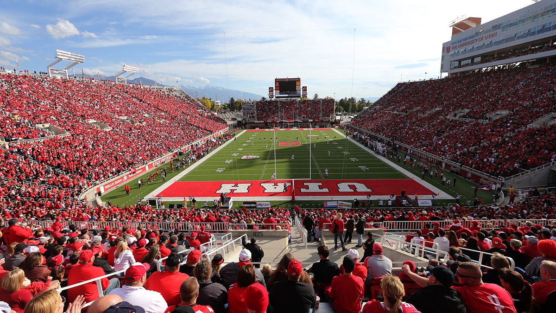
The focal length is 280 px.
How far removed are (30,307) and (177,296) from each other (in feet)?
5.69

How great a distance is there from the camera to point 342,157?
34.7m

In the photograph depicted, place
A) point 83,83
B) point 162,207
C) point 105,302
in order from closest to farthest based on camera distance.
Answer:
point 105,302 → point 162,207 → point 83,83

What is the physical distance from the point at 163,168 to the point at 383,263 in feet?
95.8

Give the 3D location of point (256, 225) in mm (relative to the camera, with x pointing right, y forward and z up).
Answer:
(-884, 11461, -2815)

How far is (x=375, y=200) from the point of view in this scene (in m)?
20.4

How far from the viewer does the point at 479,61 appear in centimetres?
5047

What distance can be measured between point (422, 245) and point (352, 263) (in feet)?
16.8

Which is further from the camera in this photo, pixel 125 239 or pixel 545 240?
pixel 125 239

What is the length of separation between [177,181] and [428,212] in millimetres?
21040

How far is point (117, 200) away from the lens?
838 inches

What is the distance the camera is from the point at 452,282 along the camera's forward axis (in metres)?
3.01

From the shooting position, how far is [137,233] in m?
8.06

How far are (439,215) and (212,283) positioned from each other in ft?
41.7

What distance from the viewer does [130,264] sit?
481cm

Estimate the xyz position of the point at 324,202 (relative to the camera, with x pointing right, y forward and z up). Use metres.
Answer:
(3.14, 18.84, -3.13)

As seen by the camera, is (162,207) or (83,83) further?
(83,83)

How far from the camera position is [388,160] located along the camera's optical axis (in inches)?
1294

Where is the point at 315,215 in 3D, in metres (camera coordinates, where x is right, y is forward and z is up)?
(1.96, 14.67, -3.09)

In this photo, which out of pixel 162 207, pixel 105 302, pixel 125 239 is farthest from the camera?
pixel 162 207

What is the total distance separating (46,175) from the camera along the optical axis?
20125mm

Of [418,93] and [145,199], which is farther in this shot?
[418,93]

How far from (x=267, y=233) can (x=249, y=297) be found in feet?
25.8
